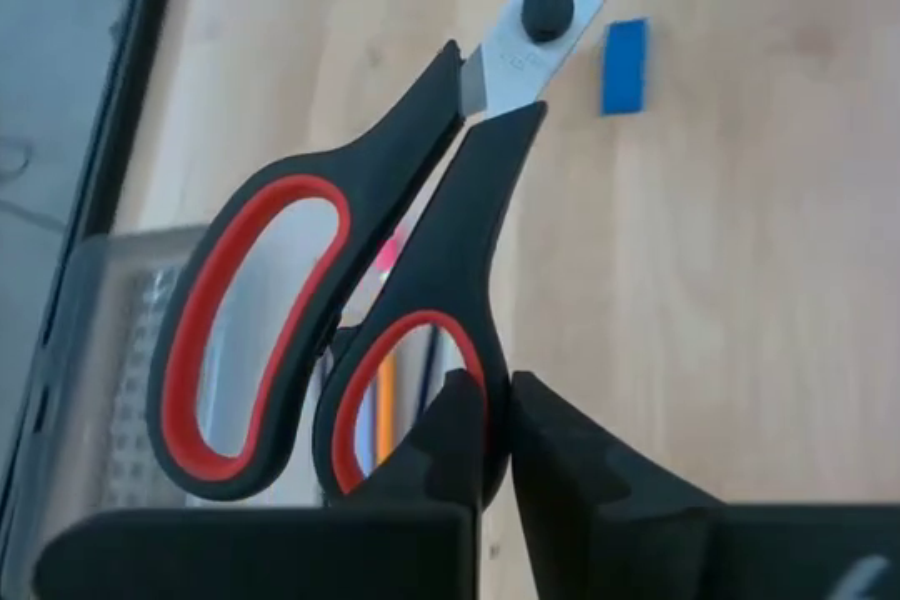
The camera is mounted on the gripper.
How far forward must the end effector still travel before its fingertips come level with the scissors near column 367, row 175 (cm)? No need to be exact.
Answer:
1 cm
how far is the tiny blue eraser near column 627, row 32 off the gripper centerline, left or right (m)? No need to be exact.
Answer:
right: 0.08 m
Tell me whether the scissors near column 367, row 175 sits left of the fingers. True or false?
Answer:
true
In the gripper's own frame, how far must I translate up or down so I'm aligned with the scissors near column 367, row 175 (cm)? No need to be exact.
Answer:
up: 4 cm
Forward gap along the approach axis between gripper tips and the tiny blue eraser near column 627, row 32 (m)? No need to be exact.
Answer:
0.21 m
